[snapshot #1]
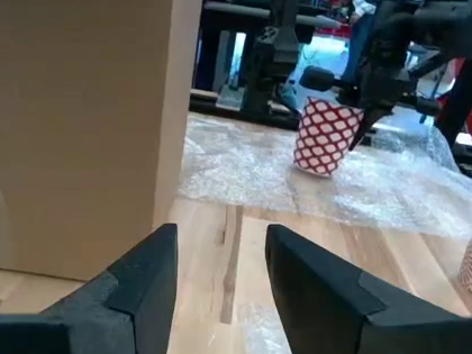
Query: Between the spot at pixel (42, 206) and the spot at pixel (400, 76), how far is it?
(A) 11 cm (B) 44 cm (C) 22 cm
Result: B
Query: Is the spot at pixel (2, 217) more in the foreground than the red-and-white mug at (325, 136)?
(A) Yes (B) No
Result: A
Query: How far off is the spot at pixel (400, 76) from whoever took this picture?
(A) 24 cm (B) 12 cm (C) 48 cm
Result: C
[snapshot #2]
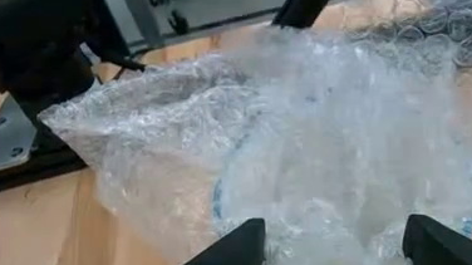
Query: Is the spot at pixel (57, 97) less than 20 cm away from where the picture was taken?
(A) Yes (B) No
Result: B
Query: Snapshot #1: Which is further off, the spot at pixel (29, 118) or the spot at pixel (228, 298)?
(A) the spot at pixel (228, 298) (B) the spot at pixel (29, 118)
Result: A
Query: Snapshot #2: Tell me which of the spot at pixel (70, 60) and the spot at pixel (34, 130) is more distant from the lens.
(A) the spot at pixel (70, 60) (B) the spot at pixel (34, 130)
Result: B
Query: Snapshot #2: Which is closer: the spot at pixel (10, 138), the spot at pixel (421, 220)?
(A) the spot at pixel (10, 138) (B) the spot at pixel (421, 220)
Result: B
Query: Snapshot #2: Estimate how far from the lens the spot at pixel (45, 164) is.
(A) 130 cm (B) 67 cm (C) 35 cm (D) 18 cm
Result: C
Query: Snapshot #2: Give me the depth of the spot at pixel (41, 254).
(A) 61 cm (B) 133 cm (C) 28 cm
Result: C
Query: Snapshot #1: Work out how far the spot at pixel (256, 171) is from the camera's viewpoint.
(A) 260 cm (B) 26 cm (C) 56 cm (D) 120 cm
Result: C
